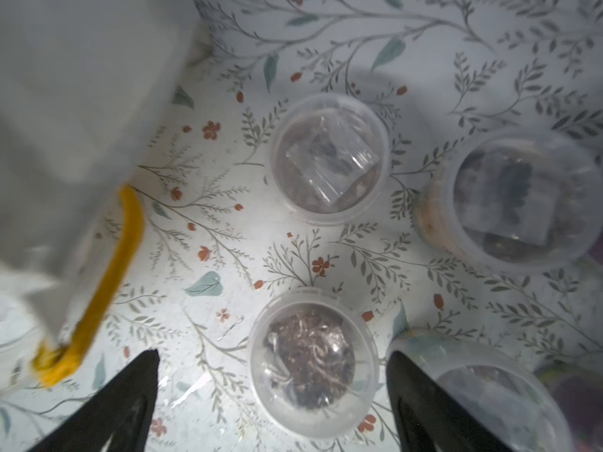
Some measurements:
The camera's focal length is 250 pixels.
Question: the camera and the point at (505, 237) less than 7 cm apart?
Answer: No.

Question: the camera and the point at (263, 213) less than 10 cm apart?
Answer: No.

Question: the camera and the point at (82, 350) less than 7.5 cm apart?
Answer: No.

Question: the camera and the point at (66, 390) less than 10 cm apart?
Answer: No.

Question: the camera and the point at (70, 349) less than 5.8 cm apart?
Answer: No.

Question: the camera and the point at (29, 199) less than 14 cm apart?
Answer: Yes.

